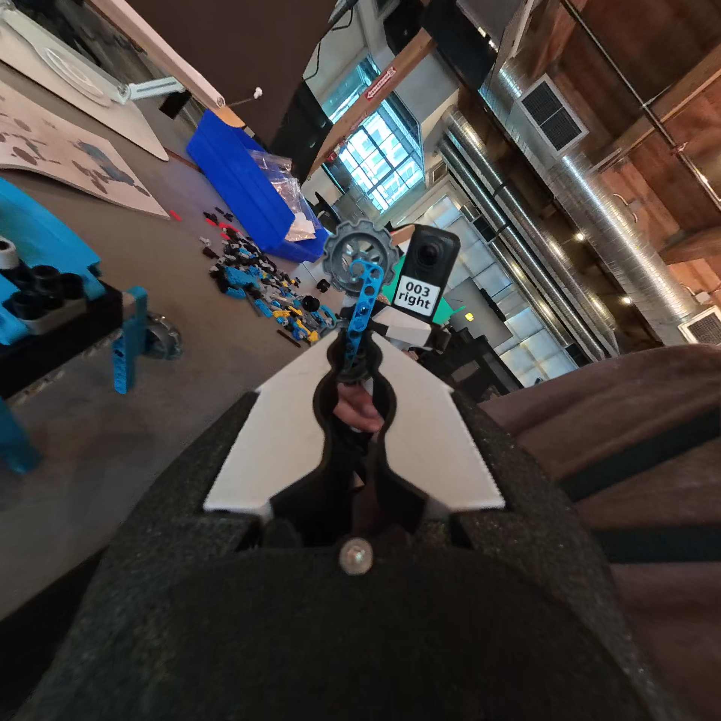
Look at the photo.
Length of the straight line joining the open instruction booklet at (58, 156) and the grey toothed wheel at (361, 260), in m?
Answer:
0.376
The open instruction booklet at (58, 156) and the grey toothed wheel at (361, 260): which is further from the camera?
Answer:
open instruction booklet
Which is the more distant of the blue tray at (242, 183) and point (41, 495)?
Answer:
blue tray at (242, 183)
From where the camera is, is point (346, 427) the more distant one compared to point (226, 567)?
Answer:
Yes
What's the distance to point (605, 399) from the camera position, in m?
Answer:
0.306
